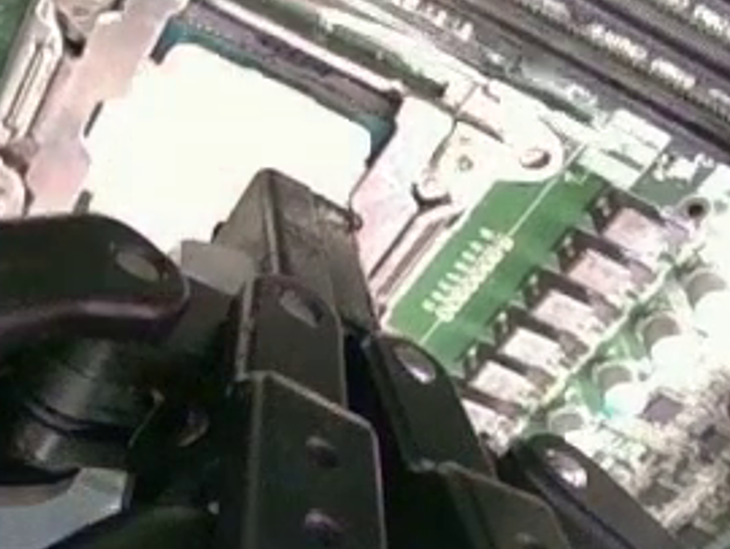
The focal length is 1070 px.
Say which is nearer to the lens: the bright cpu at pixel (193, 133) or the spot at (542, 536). Looks like the spot at (542, 536).
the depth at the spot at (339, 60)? That's 18.3 cm.
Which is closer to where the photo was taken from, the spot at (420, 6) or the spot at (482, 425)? The spot at (420, 6) is nearer.
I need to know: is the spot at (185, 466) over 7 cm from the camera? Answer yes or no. Yes.
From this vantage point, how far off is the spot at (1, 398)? I'd say 10.3 cm.
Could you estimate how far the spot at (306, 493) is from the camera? 8.5 cm.
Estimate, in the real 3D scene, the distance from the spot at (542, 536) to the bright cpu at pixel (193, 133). Looks like 10.9 cm.
